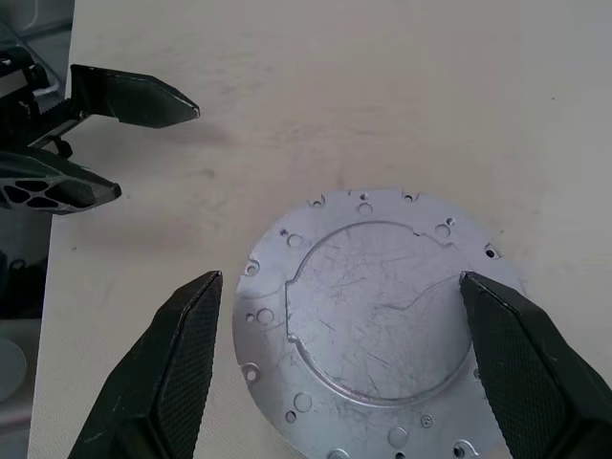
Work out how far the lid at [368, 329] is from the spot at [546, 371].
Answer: 4.0cm.
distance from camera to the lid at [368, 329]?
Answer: 9.7cm.
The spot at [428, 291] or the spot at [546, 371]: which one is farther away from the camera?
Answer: The spot at [428, 291].
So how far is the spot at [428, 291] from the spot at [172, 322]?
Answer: 6.5cm.
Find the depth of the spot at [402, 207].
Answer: 11.5cm.
